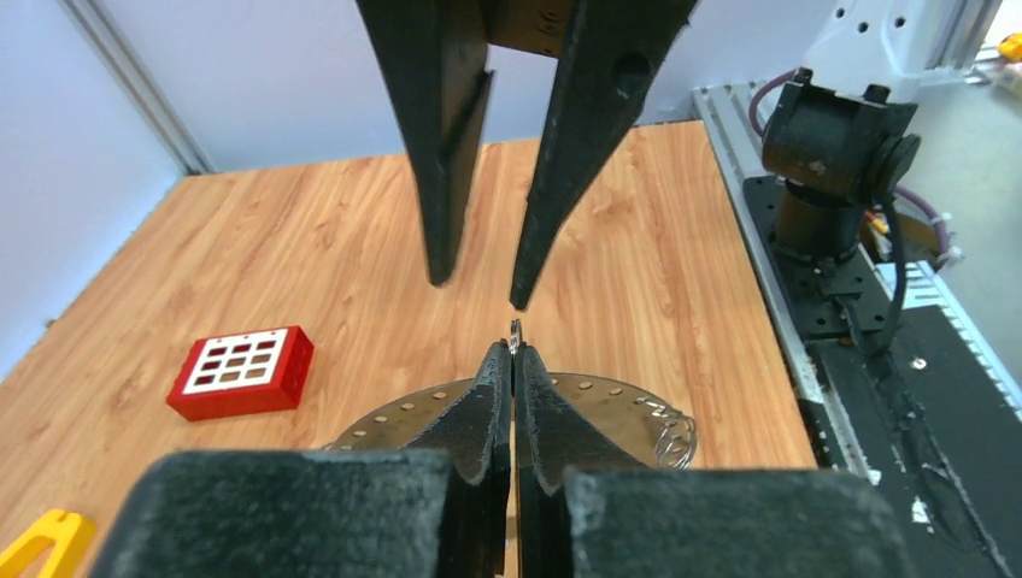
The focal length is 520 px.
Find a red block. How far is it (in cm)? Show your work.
Location: (242, 373)
Edges: (175, 382), (309, 365)
Size in the image = √((309 − 175)² + (382 − 365)²) = 135 px
Actual size ≈ 10.5 cm
Distance = focal length × actual size ÷ size in the image = 520 × 10.5 ÷ 135 = 40.4 cm
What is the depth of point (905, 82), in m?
0.311
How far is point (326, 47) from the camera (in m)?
0.658
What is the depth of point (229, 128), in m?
0.744
